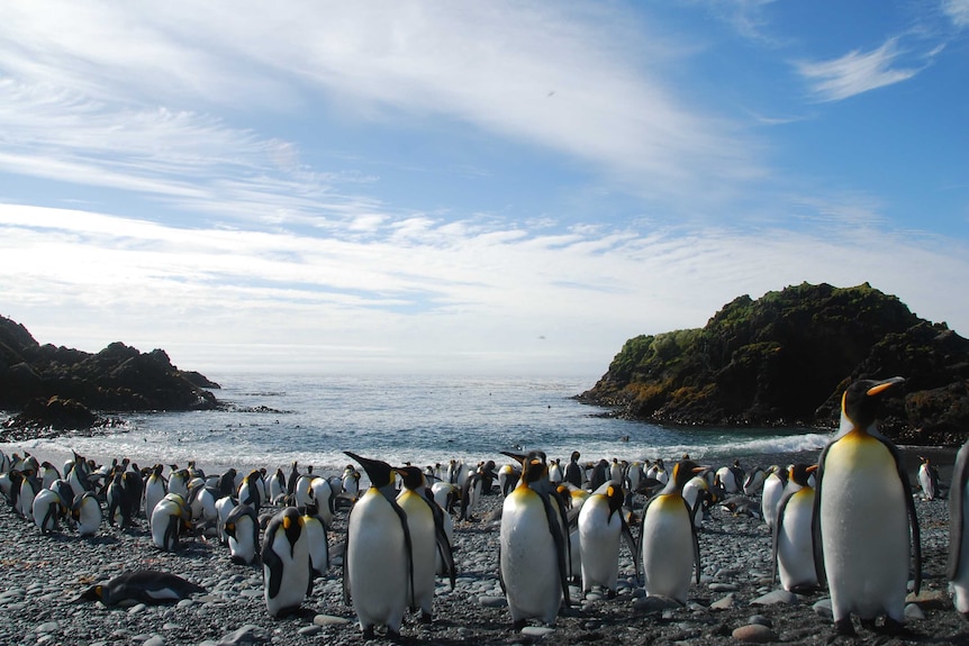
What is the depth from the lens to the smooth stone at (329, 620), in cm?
644.1
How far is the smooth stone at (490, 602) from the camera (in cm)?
703.1
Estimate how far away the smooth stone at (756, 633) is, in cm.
458.2
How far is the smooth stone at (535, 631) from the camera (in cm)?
546.5
